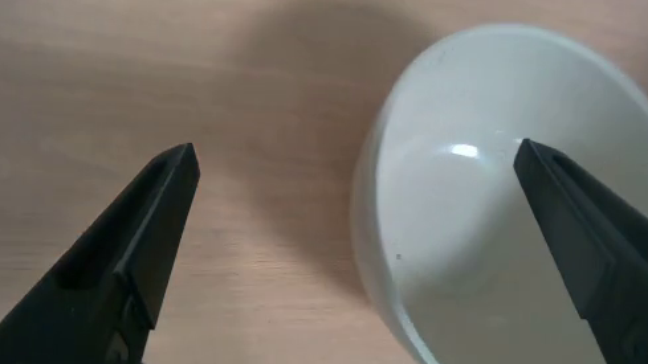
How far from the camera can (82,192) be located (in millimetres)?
136

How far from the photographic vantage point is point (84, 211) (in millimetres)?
135

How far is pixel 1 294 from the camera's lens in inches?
4.98

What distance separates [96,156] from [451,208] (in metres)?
0.135

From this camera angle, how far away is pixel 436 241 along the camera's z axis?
17.6 cm

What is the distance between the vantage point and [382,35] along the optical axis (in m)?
0.192

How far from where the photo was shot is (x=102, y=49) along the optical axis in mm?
149

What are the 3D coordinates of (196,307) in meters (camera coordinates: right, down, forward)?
(-0.043, 0.043, 0.147)

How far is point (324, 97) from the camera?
17.4 cm

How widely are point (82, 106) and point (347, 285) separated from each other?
111 millimetres

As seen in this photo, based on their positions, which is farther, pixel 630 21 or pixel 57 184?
pixel 630 21

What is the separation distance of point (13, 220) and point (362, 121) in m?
0.125

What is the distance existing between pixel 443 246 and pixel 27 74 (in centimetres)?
16.2

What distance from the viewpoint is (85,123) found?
0.464 ft

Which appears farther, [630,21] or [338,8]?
[630,21]

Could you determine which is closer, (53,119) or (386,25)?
(53,119)

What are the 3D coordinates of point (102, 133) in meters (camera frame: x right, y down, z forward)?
(-0.073, -0.016, 0.143)

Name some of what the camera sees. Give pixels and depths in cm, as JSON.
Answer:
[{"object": "bowl", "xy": [502, 209], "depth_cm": 18.4}]
